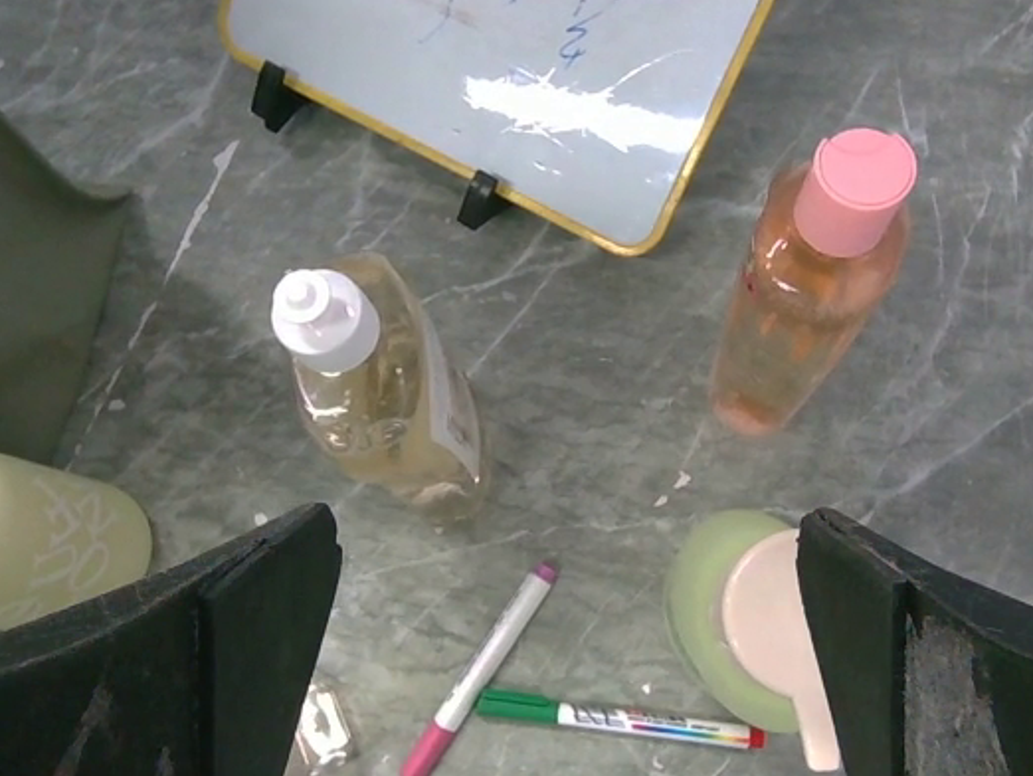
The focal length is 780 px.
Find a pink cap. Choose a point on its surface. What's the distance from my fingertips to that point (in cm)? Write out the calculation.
Where the fingertips would meet: at (580, 514), depth ≈ 14.9 cm
Pink cap: at (861, 179), depth ≈ 23.0 cm
Forward = object depth - fingertip depth = 23.0 - 14.9 = 8.1 cm
Right of the fingertips ≈ 8.2 cm
Down from the fingertips ≈ -9.0 cm
Distance = sqrt(forward^2 + right^2 + down^2) = sqrt(8.1^2 + 8.2^2 + (-9.0)^2) = 14.6 cm
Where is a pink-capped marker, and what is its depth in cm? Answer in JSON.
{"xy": [430, 747], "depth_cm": 37.6}
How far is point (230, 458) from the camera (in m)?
0.43
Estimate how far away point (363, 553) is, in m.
0.41
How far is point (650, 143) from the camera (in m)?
0.40
